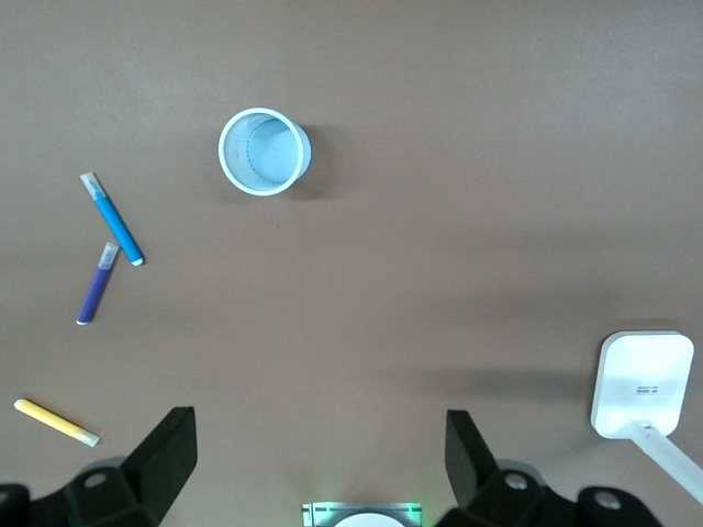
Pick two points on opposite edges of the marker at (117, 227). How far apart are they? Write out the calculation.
Actual size ≈ 13.2 cm
Opposite edges: (86, 174), (139, 264)
Size in pixels = sqrt((139 - 86)^2 + (264 - 174)^2) = 104 px
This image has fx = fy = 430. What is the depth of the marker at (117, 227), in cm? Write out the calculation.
Distance from the camera = focal length * actual size / size in pixels = 430 * 13.2 / 104 = 54.6 cm
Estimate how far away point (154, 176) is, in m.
0.548
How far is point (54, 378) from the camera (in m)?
0.635
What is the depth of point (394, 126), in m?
0.523
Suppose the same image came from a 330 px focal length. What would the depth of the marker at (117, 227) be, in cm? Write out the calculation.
Distance from the camera = focal length * actual size / size in pixels = 330 * 13.2 / 104 = 41.9 cm
